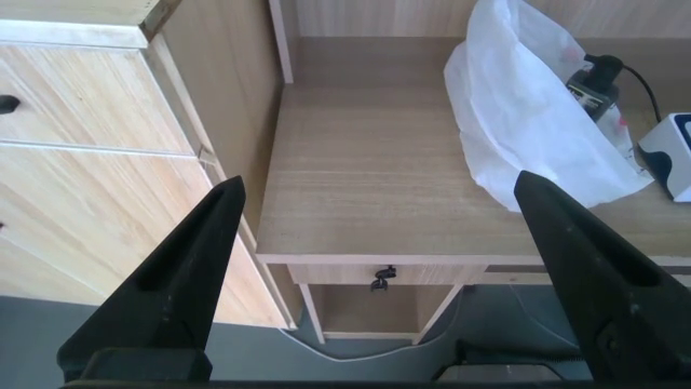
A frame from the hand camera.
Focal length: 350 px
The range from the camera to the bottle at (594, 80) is 441 millimeters.
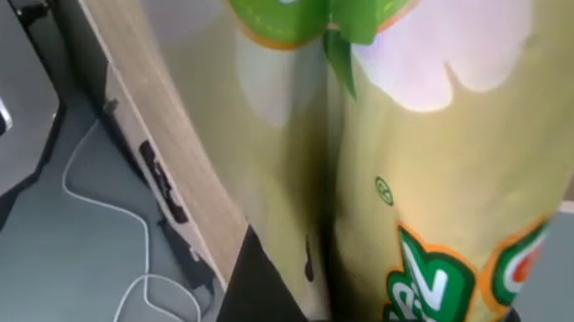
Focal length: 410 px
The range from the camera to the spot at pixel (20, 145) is 793 millimeters.
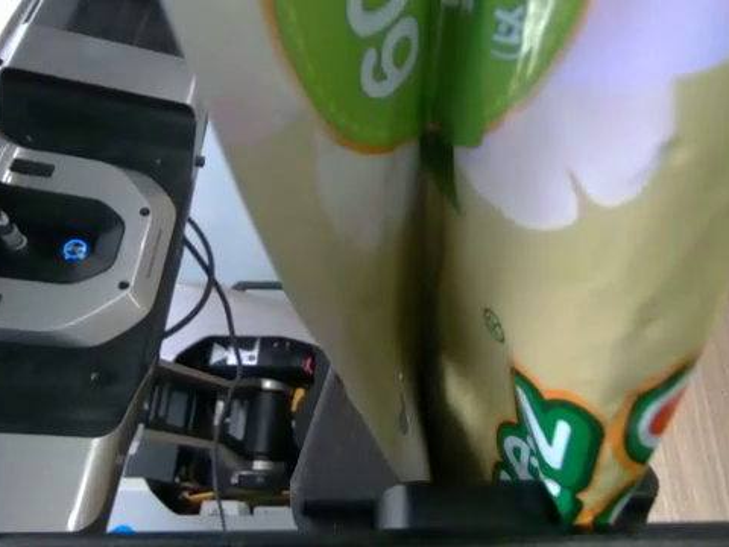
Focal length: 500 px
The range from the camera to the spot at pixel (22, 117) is 390 millimeters.
